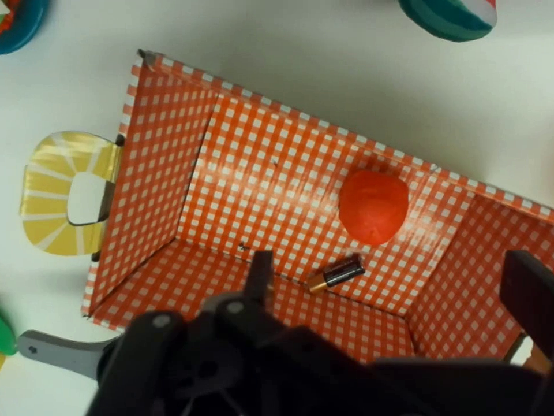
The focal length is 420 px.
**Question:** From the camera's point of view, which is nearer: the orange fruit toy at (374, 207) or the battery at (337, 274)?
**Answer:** The orange fruit toy.

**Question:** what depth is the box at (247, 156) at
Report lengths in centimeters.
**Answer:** 32.7 cm.

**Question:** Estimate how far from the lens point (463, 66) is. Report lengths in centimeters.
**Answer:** 28.7 cm.

